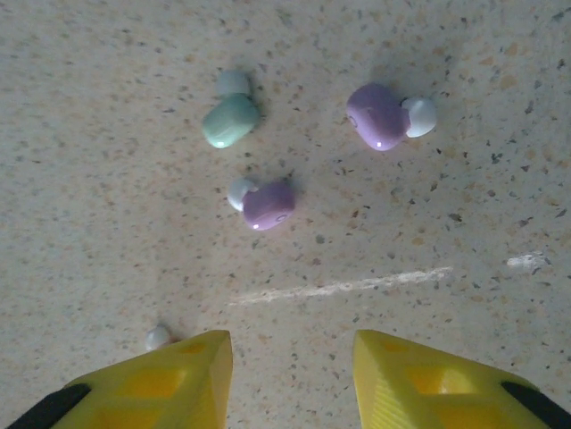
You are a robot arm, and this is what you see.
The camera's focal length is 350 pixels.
Prompt: Packing a shelf left to right in the order shown in the photo, does the small white nub near (x=158, y=337) go in before or after the pale scratch near (x=340, y=288)?
a) before b) after
Response: a) before

Prompt: If the picture were mirrored horizontally, on which side of the small white nub near (x=158, y=337) would the pale scratch near (x=340, y=288) show up, right or left?
a) right b) left
Response: b) left

